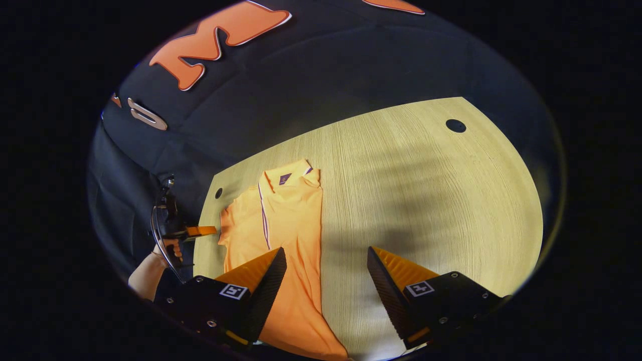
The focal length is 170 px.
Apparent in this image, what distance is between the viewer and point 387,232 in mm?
226

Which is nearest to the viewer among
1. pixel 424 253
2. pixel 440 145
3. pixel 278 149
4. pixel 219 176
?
pixel 424 253

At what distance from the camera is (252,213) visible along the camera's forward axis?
388 millimetres

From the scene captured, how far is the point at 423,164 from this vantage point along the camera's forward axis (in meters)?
0.258

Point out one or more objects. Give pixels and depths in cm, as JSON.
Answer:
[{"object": "sleeve", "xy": [230, 223], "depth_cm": 41.7}]

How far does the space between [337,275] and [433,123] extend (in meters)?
0.418

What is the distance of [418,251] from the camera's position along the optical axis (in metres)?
0.187

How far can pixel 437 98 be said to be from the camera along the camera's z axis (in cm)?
30.9

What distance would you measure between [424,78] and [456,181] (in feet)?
0.987

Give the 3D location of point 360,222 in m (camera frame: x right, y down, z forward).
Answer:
(0.065, 0.071, 0.258)

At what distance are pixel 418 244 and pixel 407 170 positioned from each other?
0.152 metres

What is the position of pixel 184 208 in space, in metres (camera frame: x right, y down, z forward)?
(-0.885, 0.172, 0.747)

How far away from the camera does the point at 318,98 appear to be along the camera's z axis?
356mm

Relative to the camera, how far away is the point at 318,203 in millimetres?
314

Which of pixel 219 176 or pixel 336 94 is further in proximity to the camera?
pixel 219 176

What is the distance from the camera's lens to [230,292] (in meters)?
0.059

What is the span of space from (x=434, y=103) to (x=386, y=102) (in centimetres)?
15.0

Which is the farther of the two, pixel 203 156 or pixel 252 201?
pixel 203 156
